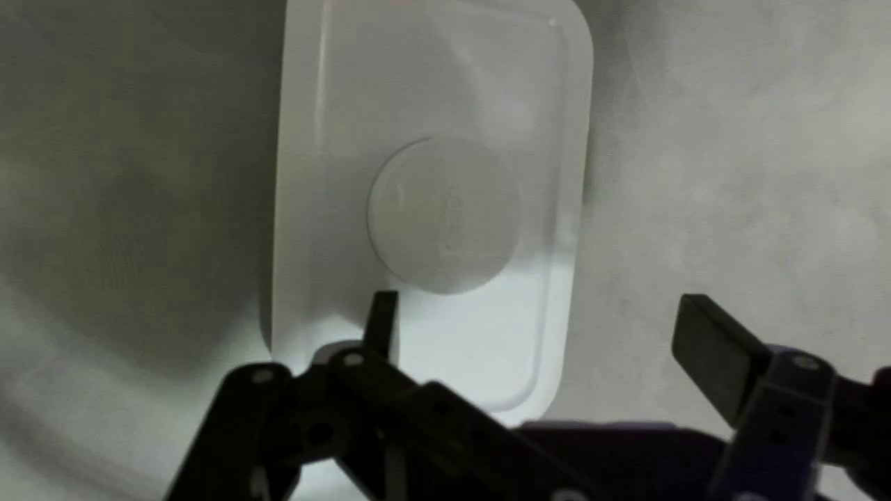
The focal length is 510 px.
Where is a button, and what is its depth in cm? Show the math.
Position in the image: (446, 216)
Opposite edges: (436, 293), (450, 137)
Apparent span = √((450 − 436)² + (293 − 137)²) = 157 px
Real span ≈ 5.3 cm
Depth = focal length × real span ÷ apparent span = 510 × 5.3 ÷ 157 = 17.2 cm
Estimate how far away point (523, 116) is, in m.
0.177
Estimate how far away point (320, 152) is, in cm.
16.2
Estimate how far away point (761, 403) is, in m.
0.093
